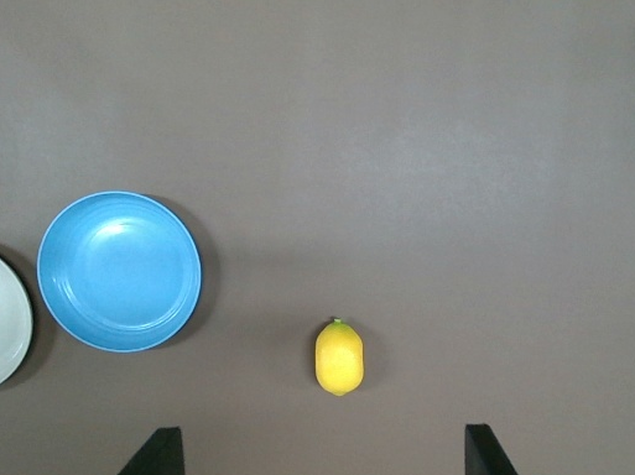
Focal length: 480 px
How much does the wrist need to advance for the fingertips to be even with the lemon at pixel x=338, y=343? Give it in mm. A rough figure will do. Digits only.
385

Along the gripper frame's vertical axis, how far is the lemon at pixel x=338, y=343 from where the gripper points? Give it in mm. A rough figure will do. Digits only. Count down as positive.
84

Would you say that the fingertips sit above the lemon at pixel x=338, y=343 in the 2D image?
no

